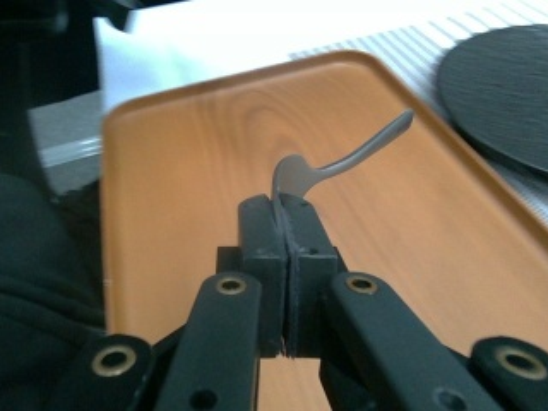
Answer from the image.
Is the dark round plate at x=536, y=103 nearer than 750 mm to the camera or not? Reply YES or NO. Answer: YES
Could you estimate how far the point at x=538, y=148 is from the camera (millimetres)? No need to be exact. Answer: The point at x=538, y=148 sits about 283 mm away.
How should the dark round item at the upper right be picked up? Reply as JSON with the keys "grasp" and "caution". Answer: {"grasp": "grip it by the rim", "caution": "keep it level and avoid dropping it"}
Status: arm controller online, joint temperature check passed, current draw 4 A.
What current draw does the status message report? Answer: The reported current draw is 4 A.
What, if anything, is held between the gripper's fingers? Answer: A thin grey metal utensil
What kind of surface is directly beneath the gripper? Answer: A light brown wooden tray
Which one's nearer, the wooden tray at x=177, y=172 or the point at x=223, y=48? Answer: The wooden tray at x=177, y=172 is nearer.
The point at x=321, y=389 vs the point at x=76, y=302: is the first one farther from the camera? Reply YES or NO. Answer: NO
